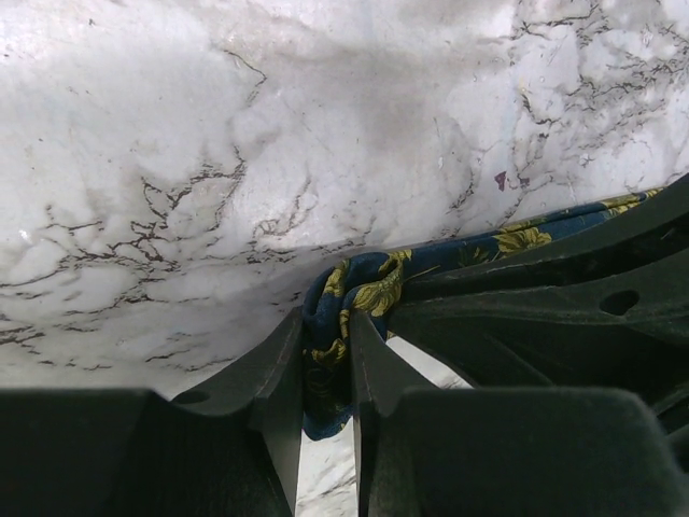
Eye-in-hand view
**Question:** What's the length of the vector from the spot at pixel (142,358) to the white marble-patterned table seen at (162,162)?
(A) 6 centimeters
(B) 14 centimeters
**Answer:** (A) 6 centimeters

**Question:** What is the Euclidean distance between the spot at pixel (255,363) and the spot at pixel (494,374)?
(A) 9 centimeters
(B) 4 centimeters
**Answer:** (A) 9 centimeters

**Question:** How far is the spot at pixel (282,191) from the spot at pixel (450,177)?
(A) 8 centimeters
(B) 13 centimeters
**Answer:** (A) 8 centimeters

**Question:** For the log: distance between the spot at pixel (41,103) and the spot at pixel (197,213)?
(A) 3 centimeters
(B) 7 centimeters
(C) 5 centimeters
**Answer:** (C) 5 centimeters

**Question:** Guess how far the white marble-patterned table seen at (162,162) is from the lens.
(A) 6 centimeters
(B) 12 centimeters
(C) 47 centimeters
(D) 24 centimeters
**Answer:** (B) 12 centimeters

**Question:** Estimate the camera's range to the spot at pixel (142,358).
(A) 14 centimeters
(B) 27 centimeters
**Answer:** (A) 14 centimeters

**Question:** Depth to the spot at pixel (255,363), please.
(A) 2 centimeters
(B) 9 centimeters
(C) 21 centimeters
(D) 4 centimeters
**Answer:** (B) 9 centimeters

